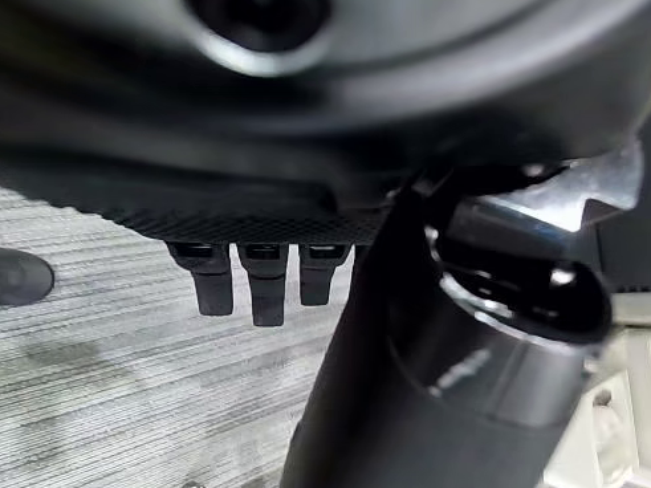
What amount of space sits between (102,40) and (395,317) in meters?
0.05

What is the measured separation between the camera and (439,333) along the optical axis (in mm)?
60

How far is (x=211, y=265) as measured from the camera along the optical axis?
0.15 metres

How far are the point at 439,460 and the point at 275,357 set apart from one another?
0.64 metres

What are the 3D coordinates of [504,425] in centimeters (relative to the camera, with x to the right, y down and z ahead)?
(2.8, 2.8, 6.0)

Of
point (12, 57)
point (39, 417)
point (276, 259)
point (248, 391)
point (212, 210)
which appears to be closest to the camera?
point (12, 57)

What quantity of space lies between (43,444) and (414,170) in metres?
0.65

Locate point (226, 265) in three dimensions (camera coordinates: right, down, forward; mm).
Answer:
(-38, 9, 154)

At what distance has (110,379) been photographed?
555 millimetres

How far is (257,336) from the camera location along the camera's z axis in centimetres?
66.9

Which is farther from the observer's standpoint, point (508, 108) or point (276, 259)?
point (276, 259)

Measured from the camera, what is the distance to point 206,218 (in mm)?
79

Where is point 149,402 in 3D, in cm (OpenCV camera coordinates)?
(-25.9, 23.4, 57.3)

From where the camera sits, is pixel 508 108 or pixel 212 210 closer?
pixel 508 108

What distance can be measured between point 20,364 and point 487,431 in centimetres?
63.1

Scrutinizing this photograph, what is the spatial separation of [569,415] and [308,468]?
0.168 feet

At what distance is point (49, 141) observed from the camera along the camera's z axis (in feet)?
0.19

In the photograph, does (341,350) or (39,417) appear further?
(39,417)

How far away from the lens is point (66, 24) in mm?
49

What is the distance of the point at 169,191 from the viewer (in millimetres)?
67

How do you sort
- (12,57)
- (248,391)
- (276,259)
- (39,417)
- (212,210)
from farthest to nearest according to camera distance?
(248,391), (39,417), (276,259), (212,210), (12,57)

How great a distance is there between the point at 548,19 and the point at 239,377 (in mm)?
662

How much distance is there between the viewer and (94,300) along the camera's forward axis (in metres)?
0.56
